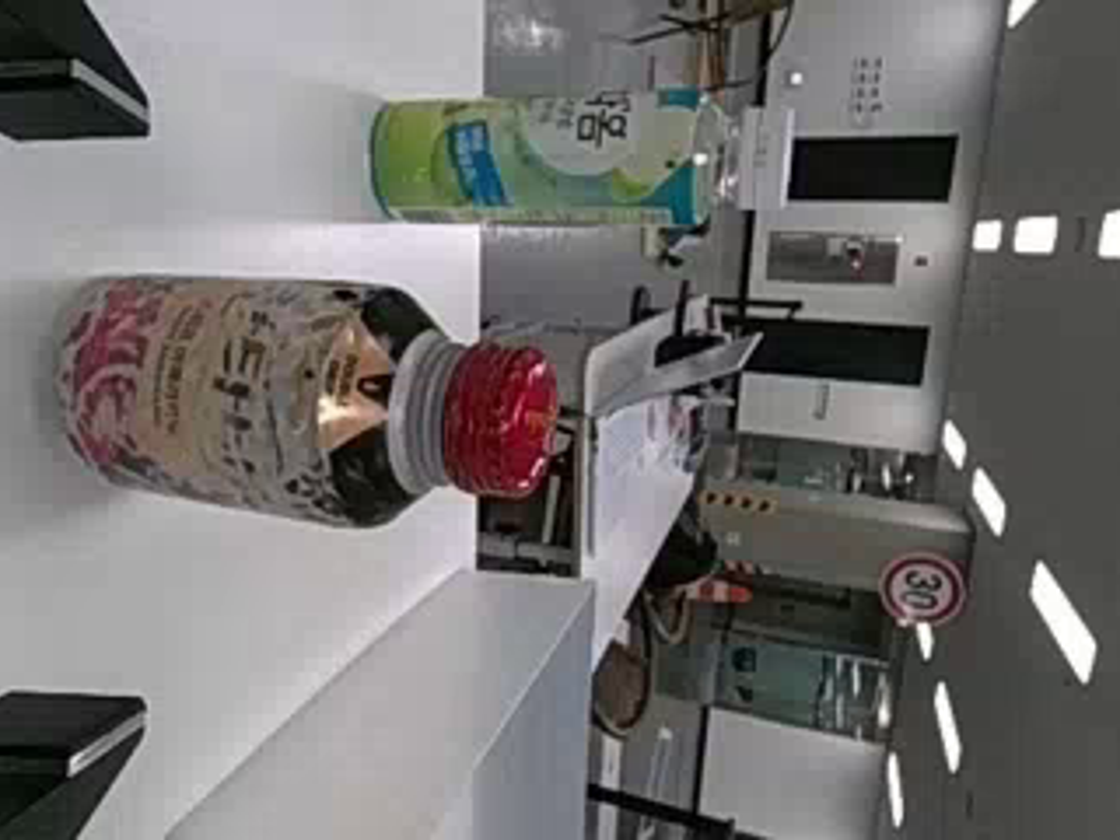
### Considering true physical size, which is larger: the red cap at <502, 407> or the bottle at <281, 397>?
The bottle.

### Quick one: in the image, is the bottle right of the red cap at <502, 407> or left of it?
Left.

